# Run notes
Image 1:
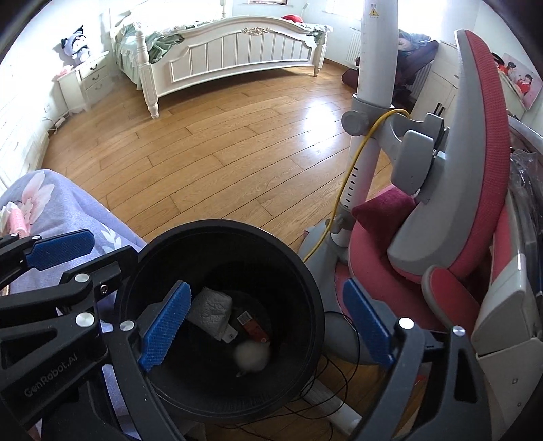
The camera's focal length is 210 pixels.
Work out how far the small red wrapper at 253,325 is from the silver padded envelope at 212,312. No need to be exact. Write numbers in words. Ninety-two millimetres
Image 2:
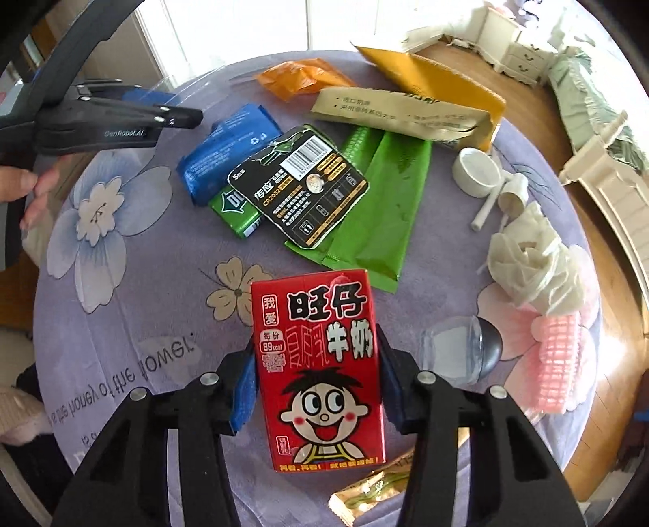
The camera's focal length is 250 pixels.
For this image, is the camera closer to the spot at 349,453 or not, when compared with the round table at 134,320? Yes
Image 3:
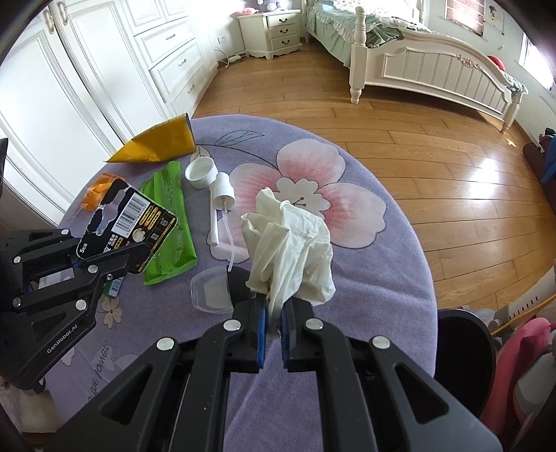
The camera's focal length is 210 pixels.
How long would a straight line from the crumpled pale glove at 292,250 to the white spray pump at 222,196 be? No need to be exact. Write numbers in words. One hundred eighteen millimetres
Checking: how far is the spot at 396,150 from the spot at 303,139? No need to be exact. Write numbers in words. Nine hundred ninety-three millimetres
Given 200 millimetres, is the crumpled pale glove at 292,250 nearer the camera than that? Yes
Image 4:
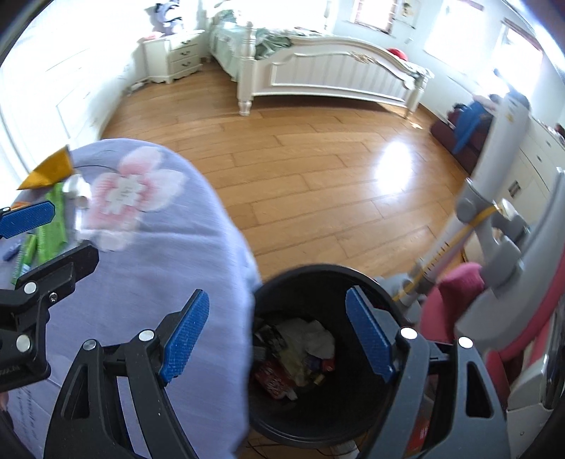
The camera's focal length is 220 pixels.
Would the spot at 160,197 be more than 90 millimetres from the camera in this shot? Yes
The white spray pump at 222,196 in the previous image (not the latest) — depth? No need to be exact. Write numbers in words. One hundred ninety-seven millimetres
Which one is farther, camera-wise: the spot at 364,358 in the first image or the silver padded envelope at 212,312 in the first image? The spot at 364,358 in the first image
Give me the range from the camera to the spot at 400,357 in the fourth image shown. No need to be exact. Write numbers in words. Sixty-one millimetres
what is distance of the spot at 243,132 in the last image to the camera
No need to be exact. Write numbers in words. One thousand two hundred forty millimetres
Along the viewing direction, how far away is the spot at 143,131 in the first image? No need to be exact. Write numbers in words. One thousand one hundred five millimetres
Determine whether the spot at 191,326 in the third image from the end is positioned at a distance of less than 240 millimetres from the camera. Yes
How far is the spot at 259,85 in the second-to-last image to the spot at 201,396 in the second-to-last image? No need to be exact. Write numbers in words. One thousand eight hundred seventy-six millimetres
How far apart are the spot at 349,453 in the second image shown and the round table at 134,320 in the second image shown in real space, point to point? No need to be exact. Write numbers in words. One hundred forty-five millimetres
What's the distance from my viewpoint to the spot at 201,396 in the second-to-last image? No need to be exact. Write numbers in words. Forty-five millimetres
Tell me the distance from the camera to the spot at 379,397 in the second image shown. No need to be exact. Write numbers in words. Eighty-six millimetres
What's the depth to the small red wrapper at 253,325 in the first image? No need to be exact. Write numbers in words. Four hundred ten millimetres
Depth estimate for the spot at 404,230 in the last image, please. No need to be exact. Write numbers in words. Nine hundred sixty-six millimetres
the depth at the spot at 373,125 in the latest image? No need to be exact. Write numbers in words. One thousand five hundred seventy-eight millimetres
